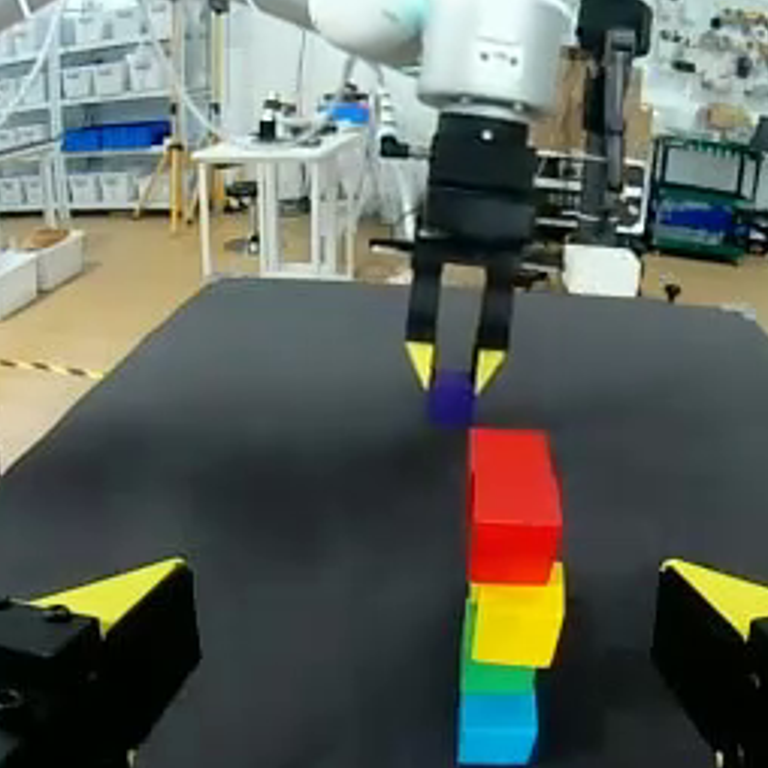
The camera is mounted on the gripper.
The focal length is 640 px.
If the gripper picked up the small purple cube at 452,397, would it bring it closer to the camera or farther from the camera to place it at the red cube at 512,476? Closer
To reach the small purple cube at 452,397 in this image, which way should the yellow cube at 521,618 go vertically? Up
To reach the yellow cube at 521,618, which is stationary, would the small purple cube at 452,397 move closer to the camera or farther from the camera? Closer
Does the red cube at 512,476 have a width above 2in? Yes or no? No
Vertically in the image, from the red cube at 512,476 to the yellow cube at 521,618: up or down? Down
